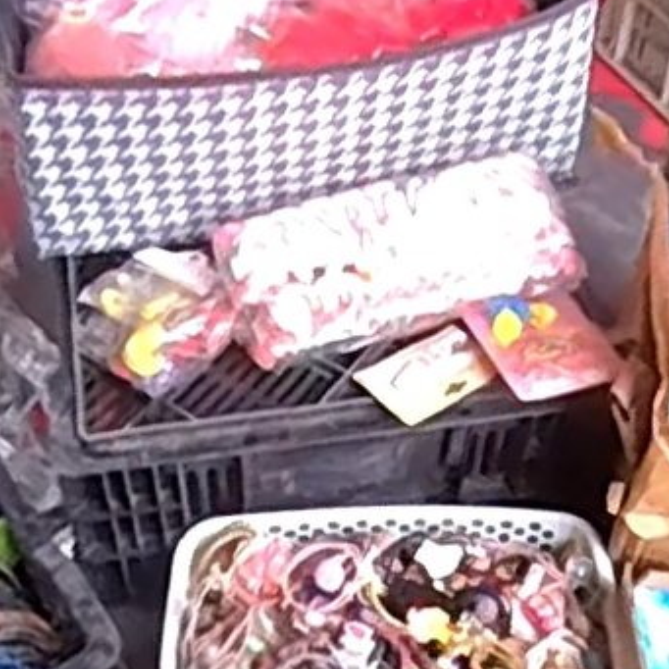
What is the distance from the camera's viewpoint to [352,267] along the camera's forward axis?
78.2cm

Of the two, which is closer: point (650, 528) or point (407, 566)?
point (650, 528)

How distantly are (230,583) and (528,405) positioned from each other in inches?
9.20

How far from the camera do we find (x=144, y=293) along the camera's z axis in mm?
821

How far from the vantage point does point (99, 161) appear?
79.0 cm

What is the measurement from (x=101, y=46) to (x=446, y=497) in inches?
15.70

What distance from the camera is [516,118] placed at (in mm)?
852

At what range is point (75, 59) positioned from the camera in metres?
0.782

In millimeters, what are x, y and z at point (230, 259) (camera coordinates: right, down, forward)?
(-67, -48, 779)

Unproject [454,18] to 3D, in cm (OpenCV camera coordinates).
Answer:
(8.0, -21.1, 80.3)

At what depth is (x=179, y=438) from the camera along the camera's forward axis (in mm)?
790

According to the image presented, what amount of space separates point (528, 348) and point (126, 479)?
0.912ft

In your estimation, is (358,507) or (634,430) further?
(358,507)

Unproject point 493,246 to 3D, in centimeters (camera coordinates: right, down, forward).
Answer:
(10.5, -5.9, 79.8)

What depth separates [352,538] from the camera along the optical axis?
0.836 meters

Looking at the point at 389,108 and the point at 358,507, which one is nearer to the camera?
the point at 389,108

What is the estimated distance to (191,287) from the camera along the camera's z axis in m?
0.815

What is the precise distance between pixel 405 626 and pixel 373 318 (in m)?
0.200

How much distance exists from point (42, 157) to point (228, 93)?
0.437 ft

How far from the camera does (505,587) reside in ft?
2.681

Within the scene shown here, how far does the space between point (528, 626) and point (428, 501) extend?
130 mm
